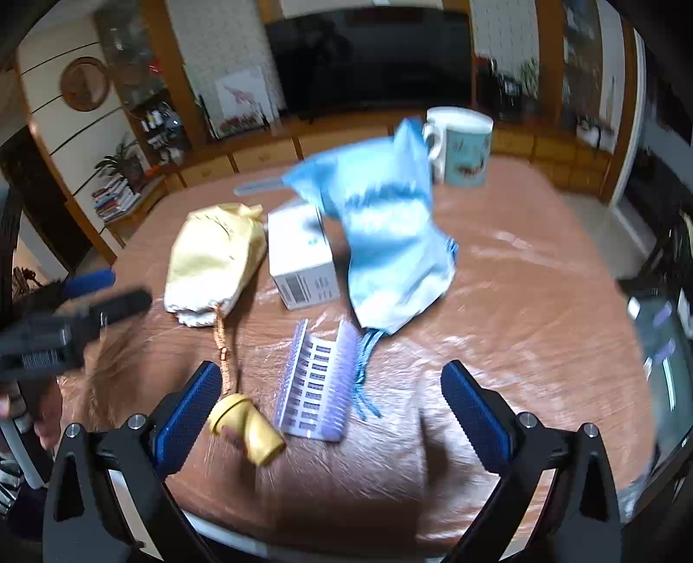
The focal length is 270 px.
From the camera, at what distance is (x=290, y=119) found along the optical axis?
5.355ft

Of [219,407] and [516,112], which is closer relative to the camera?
[219,407]

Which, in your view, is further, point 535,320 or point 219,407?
point 535,320

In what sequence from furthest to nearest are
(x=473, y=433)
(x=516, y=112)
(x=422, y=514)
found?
(x=516, y=112), (x=422, y=514), (x=473, y=433)

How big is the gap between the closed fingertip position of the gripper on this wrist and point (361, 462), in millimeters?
69

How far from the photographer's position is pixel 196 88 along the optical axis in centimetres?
144.9

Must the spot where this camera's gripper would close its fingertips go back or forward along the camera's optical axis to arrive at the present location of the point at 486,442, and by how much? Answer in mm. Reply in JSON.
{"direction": "back", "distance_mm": 63}

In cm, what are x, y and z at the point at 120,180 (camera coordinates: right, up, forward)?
(-145.1, 75.3, 124.1)

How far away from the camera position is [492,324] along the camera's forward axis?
0.178 metres

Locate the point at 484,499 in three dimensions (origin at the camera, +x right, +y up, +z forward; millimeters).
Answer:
(90, -126, 106)

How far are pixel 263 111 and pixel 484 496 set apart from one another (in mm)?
2234

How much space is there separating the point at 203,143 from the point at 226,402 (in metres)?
2.252

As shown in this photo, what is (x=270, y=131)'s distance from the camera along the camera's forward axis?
155.3cm

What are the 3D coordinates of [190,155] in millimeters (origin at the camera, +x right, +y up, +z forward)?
(-1151, 1085, 1689)

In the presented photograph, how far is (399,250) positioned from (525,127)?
195.3 centimetres

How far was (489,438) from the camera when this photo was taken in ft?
0.215

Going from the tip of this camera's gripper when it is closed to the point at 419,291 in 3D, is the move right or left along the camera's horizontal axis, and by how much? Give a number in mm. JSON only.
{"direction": "right", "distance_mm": 53}

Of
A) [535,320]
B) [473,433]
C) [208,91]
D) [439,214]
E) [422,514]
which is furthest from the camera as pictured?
[208,91]

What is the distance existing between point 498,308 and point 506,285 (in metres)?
0.028

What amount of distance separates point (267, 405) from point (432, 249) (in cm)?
15.1

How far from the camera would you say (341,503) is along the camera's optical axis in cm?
12.4

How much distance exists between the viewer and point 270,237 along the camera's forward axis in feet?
0.692

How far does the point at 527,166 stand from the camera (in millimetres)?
313

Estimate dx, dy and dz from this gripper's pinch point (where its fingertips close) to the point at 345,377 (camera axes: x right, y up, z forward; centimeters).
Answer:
(0.5, -1.3, 2.2)

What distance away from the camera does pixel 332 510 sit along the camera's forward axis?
12.1cm

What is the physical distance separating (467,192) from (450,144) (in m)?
0.064

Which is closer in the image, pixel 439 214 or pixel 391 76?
pixel 439 214
